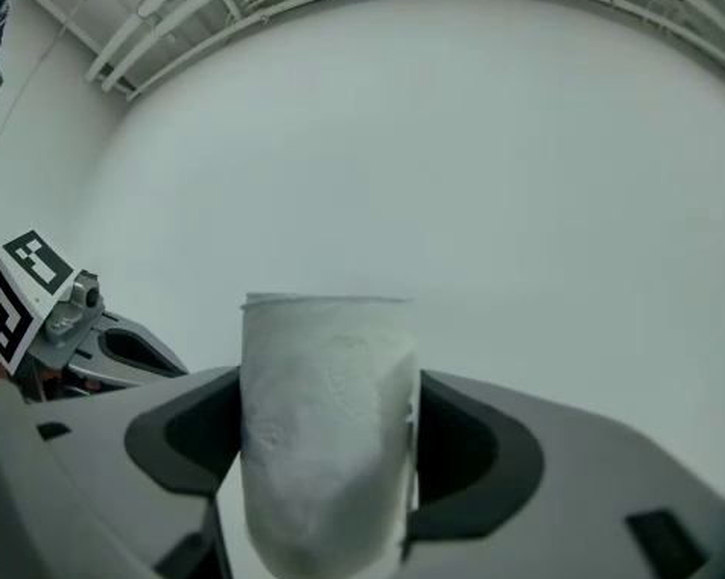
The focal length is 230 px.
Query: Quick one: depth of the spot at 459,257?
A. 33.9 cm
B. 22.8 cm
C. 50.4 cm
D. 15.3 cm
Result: A
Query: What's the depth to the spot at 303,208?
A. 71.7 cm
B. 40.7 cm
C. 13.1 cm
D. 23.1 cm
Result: B
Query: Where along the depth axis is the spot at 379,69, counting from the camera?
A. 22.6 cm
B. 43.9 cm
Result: B
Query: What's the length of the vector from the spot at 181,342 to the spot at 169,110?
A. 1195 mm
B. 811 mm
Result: A
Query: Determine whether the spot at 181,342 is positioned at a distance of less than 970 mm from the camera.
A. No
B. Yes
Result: B
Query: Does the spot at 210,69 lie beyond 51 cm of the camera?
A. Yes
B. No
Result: A
